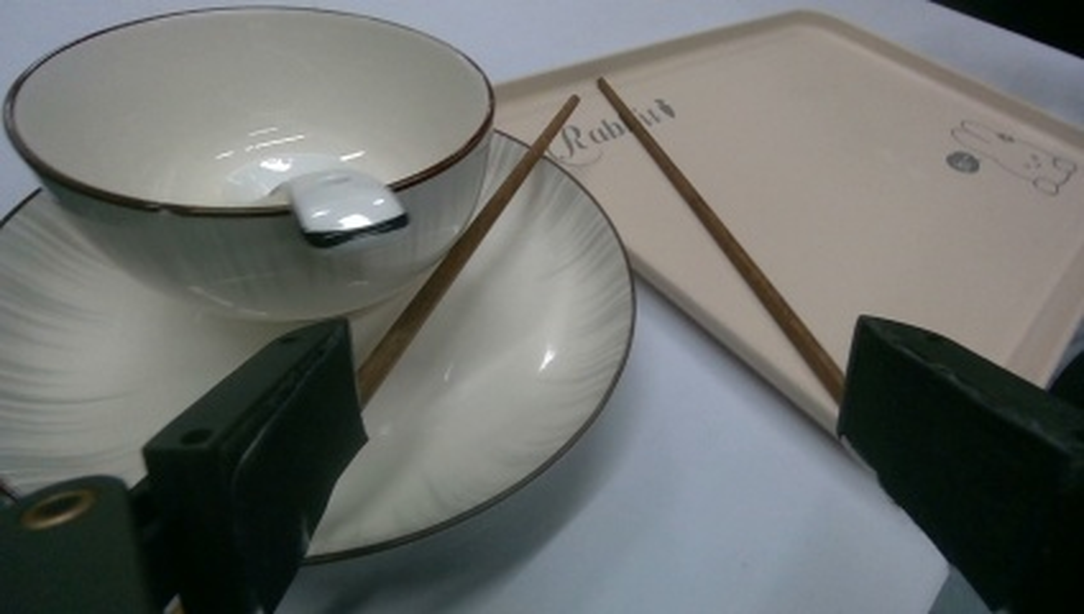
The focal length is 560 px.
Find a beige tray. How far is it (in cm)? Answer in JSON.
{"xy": [890, 180], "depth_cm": 31.3}
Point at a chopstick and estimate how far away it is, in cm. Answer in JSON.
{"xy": [827, 369], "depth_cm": 20.4}
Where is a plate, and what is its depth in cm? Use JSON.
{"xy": [487, 402], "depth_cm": 17.1}
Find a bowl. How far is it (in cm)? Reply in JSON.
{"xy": [198, 111], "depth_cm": 17.4}
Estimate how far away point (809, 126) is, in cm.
34.0
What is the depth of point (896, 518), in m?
0.174
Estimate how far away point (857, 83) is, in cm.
39.9
